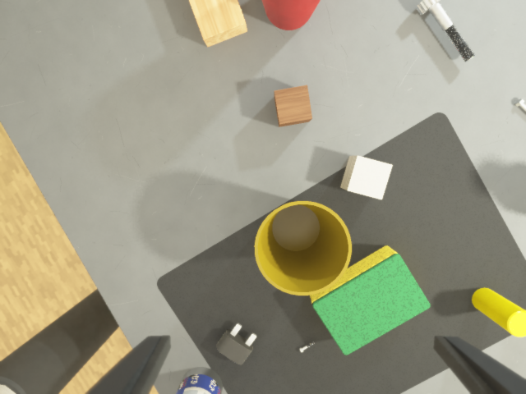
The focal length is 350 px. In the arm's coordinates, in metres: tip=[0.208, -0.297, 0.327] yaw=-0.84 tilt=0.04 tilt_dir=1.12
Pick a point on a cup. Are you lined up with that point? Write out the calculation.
Cup: at (302, 248)
Where the gripper would land: (280, 210)
Error right in the image ≈ 0.029 m
Error up in the image ≈ -0.055 m
Image right, in the arm's axes = (cos(yaw), sin(yaw)) = (cos(-0.84), sin(-0.84)) = (0.667, -0.745)
Image up, in the arm's axes = (-sin(yaw), cos(yaw)) = (0.745, 0.667)
Move = error right × image right + error up × image up = 0.029 × (0.667, -0.745) + (-0.055) × (0.745, 0.667) = (-0.022, -0.058) m
New position = tip + move = (0.208, -0.297) + (-0.022, -0.058) = (0.186, -0.355) m
Length of the move = √((-0.022)² + (-0.058)²) = 0.062 m
Lined up (within 0.02 m)? 0.062 ≥ 0.02, so no
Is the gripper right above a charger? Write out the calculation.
Charger: at (235, 345)
Where the gripper would land: (280, 210)
Error right in the image ≈ -0.052 m
Error up in the image ≈ -0.169 m
Image right, in the arm's axes = (cos(yaw), sin(yaw)) = (cos(-0.84), sin(-0.84)) = (0.667, -0.745)
Image up, in the arm's axes = (-sin(yaw), cos(yaw)) = (0.745, 0.667)
Move = error right × image right + error up × image up = -0.052 × (0.667, -0.745) + (-0.169) × (0.745, 0.667) = (-0.161, -0.074) m
New position = tip + move = (0.208, -0.297) + (-0.161, -0.074) = (0.047, -0.371) m
Length of the move = √((-0.161)² + (-0.074)²) = 0.177 m
Lined up (within 0.02 m)? 0.177 ≥ 0.02, so no
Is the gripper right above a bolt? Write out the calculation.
Bolt: at (305, 347)
Where the gripper would land: (280, 210)
Error right in the image ≈ 0.033 m
Error up in the image ≈ -0.181 m
Image right, in the arm's axes = (cos(yaw), sin(yaw)) = (cos(-0.84), sin(-0.84)) = (0.667, -0.745)
Image up, in the arm's axes = (-sin(yaw), cos(yaw)) = (0.745, 0.667)
Move = error right × image right + error up × image up = 0.033 × (0.667, -0.745) + (-0.181) × (0.745, 0.667) = (-0.113, -0.145) m
New position = tip + move = (0.208, -0.297) + (-0.113, -0.145) = (0.095, -0.442) m
Length of the move = √((-0.113)² + (-0.145)²) = 0.184 m
Lined up (within 0.02 m)? 0.184 ≥ 0.02, so no
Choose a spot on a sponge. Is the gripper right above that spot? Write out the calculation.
Sponge: at (370, 300)
Where the gripper would land: (280, 210)
Error right in the image ≈ 0.100 m
Error up in the image ≈ -0.104 m
Image right, in the arm's axes = (cos(yaw), sin(yaw)) = (cos(-0.84), sin(-0.84)) = (0.667, -0.745)
Image up, in the arm's axes = (-sin(yaw), cos(yaw)) = (0.745, 0.667)
Move = error right × image right + error up × image up = 0.100 × (0.667, -0.745) + (-0.104) × (0.745, 0.667) = (-0.011, -0.144) m
New position = tip + move = (0.208, -0.297) + (-0.011, -0.144) = (0.197, -0.441) m
Length of the move = √((-0.011)² + (-0.144)²) = 0.144 m
Lined up (within 0.02 m)? 0.144 ≥ 0.02, so no
